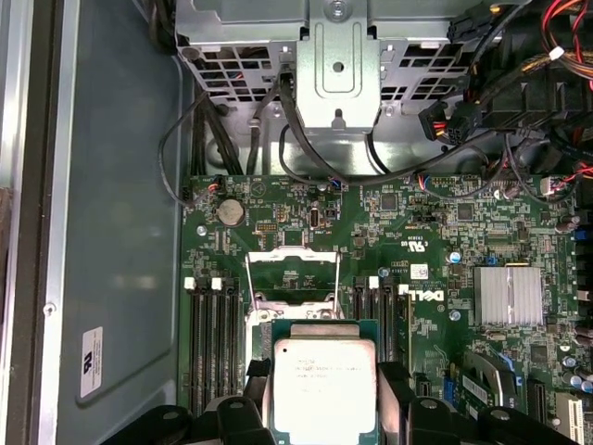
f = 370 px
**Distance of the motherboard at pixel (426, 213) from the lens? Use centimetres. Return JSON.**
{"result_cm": 28.1}

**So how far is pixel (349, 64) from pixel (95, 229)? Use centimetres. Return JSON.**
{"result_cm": 16.2}

